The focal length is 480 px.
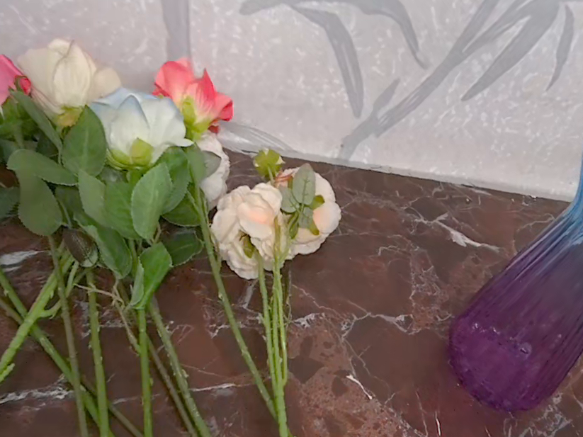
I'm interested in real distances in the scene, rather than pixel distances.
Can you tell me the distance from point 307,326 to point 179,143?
17.7 cm

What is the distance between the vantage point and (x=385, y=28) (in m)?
0.546

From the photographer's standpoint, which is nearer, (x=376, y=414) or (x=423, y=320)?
(x=376, y=414)

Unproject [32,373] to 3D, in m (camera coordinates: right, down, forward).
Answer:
(-0.171, 0.101, 0.345)

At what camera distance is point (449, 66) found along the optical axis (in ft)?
1.887

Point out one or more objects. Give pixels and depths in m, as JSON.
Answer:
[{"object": "blue-purple vase", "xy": [561, 295], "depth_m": 0.313}]

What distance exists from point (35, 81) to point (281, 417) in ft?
1.064

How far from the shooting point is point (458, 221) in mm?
572

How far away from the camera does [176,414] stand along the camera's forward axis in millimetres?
340

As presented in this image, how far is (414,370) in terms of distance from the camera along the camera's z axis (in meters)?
0.402

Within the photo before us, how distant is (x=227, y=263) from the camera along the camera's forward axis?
450mm

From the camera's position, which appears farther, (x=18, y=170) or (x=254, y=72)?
(x=254, y=72)

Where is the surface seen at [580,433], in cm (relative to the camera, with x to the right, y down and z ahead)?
(26.7, 18.5, 38.4)

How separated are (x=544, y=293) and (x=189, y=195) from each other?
29.3 cm

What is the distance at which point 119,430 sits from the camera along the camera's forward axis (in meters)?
0.326

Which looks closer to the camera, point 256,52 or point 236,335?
point 236,335

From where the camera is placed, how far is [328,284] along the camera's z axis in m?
0.457

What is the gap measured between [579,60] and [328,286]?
1.416ft
